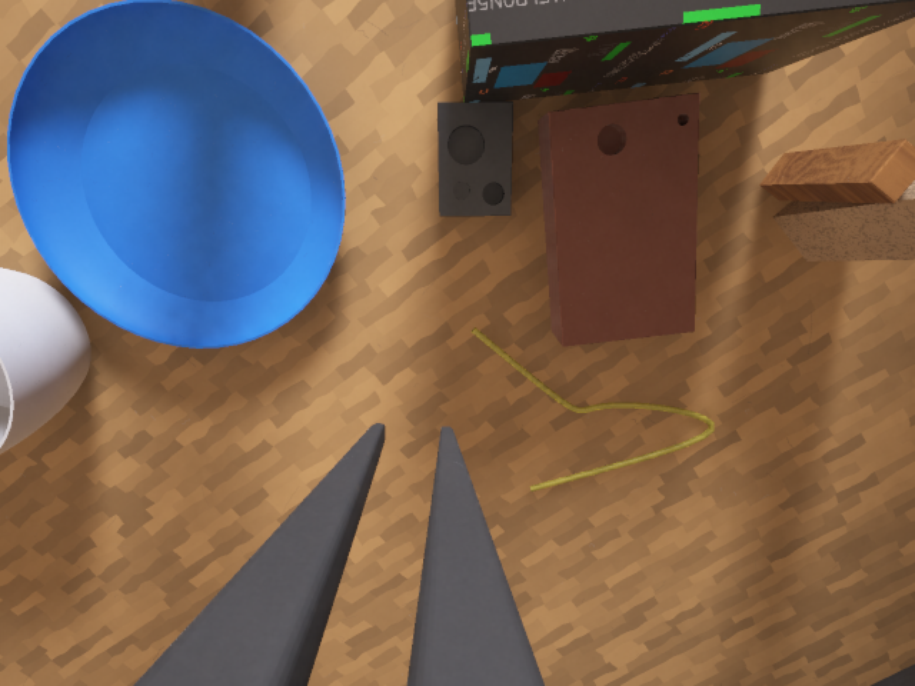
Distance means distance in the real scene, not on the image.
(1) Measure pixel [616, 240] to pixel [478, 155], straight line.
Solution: ~0.117 metres
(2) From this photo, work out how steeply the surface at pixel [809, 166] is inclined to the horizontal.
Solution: ~90 deg
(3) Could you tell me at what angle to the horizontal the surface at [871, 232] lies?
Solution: ~78 deg
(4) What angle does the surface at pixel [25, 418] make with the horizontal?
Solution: ~89 deg
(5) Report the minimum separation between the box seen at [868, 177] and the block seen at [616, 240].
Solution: ~0.066 metres
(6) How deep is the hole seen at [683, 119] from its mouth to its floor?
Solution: ~0.013 metres
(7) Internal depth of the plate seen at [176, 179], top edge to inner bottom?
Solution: ~0.026 metres
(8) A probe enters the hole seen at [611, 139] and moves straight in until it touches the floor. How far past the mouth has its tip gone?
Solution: ~0.011 metres
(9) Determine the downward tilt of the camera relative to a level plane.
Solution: ~73 deg
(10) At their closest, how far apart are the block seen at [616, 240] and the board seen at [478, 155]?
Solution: ~0.020 metres
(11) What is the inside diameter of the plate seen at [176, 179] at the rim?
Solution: ~0.228 metres
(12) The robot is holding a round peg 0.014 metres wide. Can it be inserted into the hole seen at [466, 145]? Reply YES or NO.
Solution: YES
